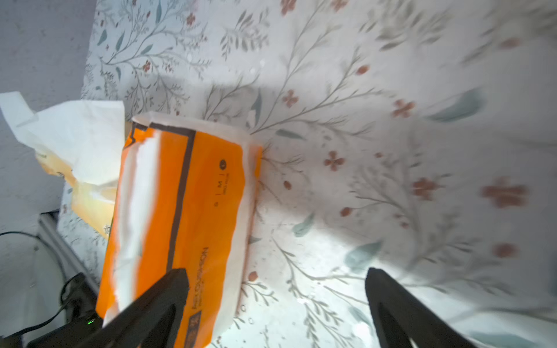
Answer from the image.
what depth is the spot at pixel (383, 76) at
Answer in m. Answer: 0.137 m
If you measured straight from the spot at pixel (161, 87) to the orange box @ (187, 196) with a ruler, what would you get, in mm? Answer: 202 mm
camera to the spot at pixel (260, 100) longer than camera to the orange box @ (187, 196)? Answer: yes
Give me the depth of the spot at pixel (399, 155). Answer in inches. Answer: 5.1 in
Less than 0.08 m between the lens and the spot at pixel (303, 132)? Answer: no
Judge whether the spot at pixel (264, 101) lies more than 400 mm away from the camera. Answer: no
